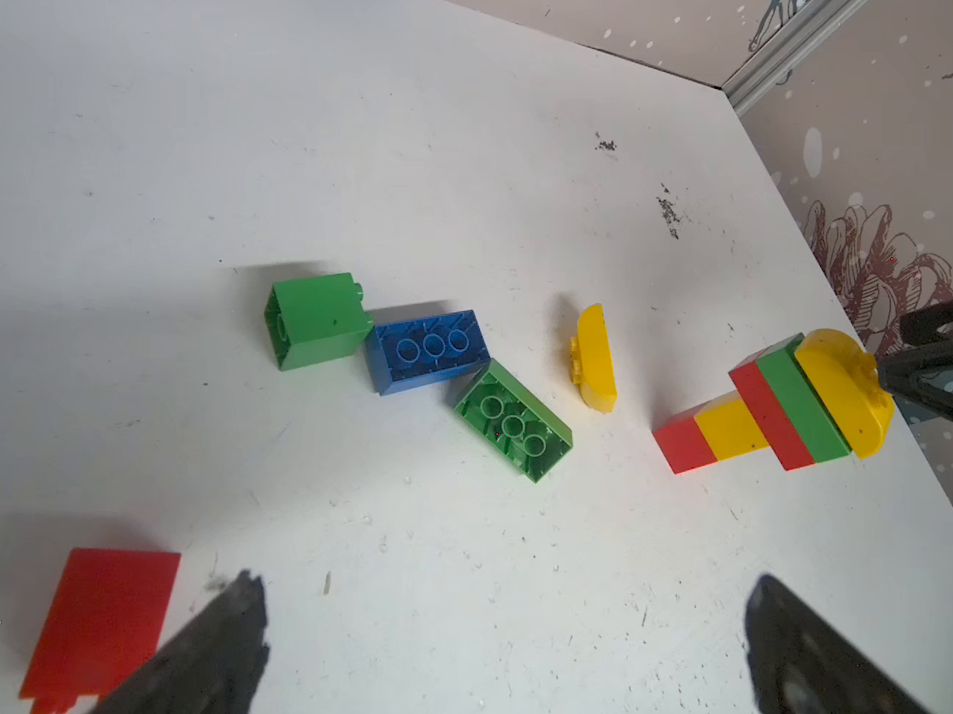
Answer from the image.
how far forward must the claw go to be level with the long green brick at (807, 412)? 0.166 m
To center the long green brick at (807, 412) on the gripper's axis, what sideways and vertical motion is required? 0.173 m right, then 0.084 m down
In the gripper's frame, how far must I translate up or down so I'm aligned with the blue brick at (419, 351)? 0.051 m down
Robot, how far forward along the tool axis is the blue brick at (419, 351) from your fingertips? 0.174 m
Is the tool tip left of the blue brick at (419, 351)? no
